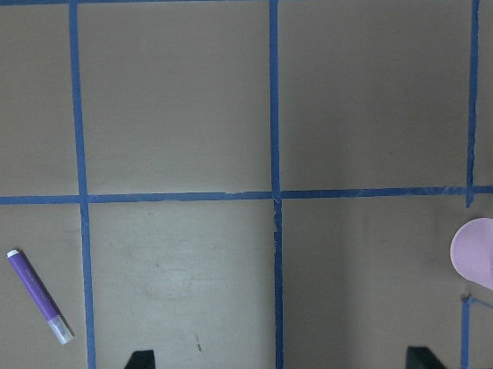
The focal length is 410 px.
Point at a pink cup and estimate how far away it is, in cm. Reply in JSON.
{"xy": [488, 249], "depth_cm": 43.8}
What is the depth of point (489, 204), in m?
0.51
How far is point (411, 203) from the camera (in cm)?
51.2
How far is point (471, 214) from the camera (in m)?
0.51
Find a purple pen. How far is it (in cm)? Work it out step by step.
Position in the image: (17, 259)
Edge pixels: (11, 251), (68, 340)
Apparent size = √((68 - 11)² + (340 - 251)²) = 106 px
Real size ≈ 13.3 cm
Depth = focal length × real size / apparent size = 410 × 13.3 / 106 = 51.4 cm
